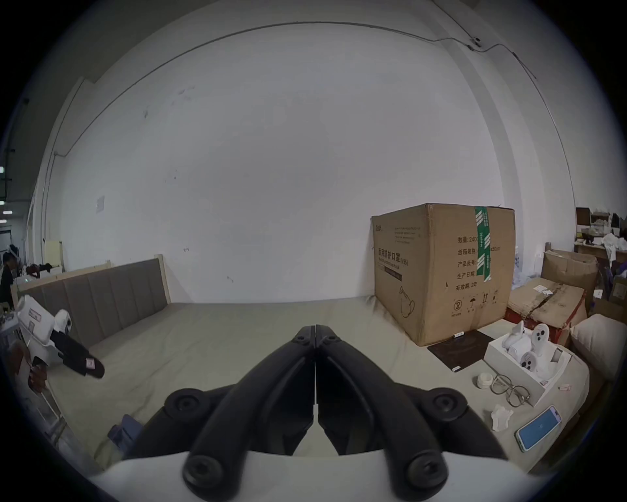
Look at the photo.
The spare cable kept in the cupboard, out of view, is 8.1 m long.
Operator: So which is further, the dark mat at 460,350 or the point at 299,268?
Robot: the point at 299,268
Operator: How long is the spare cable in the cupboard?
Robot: The spare cable is 8.1 m long.
Operator: Is distance camera to the point at 252,111 smaller than 70 inches?
Robot: yes
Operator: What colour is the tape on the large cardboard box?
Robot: The tape on the large cardboard box is green with some white markings.
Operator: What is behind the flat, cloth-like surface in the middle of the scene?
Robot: A large plain white wall stands behind it.
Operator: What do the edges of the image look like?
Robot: The corners are black and the view is curved, as with a fisheye lens.
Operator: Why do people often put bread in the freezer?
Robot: Freezing bread slows staling and mould, so it keeps for longer.
